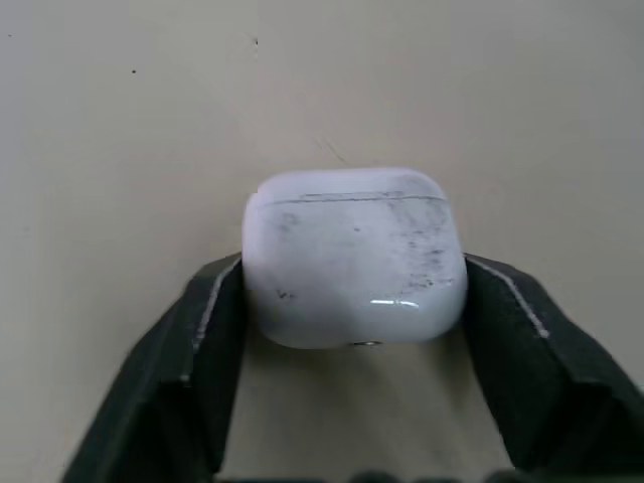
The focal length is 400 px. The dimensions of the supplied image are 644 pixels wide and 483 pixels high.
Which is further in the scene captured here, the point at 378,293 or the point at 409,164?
the point at 409,164

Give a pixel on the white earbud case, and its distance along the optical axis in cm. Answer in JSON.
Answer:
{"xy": [354, 258], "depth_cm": 8.2}

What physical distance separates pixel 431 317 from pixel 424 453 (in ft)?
0.104

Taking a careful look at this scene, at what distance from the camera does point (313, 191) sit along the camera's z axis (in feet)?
0.295

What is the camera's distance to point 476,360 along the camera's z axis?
0.083 metres

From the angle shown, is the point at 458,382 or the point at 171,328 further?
the point at 458,382

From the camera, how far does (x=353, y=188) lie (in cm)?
9.1

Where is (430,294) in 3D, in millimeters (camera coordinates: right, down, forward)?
(22, 11, 80)

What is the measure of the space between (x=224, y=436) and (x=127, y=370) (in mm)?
22

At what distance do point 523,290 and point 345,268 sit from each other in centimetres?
3.4

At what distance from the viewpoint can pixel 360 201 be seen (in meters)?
0.089

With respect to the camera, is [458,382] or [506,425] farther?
[458,382]

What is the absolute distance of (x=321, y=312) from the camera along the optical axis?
80mm

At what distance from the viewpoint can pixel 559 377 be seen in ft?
0.199

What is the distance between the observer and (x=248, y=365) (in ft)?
0.298

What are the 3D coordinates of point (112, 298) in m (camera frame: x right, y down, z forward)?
(-0.048, 0.013, 0.089)

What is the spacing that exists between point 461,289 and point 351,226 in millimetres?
27

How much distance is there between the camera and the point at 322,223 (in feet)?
0.282
